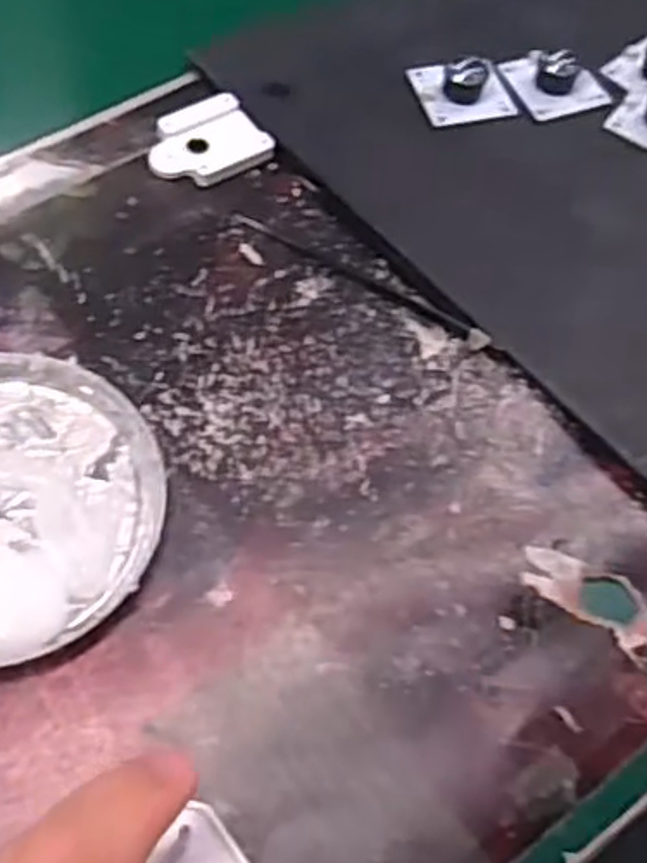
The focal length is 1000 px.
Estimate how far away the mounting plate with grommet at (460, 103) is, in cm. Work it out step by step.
Edges: (405, 72), (519, 112)
True span: about 6.0 cm
Span in pixels = sqrt((519 - 405)^2 + (112 - 72)^2) = 121 px
Depth = focal length * true span / span in pixels = 1000 * 6.0 / 121 = 49.6 cm
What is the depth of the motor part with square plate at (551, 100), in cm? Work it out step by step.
Edges: (496, 65), (611, 102)
True span: about 6.1 cm
Span in pixels = sqrt((611 - 496)^2 + (102 - 65)^2) = 121 px
Depth = focal length * true span / span in pixels = 1000 * 6.1 / 121 = 50.4 cm
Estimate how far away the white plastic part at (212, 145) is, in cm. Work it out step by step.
Edges: (149, 168), (256, 124)
True span: about 5.6 cm
Span in pixels = sqrt((256 - 149)^2 + (168 - 124)^2) = 116 px
Depth = focal length * true span / span in pixels = 1000 * 5.6 / 116 = 48.3 cm
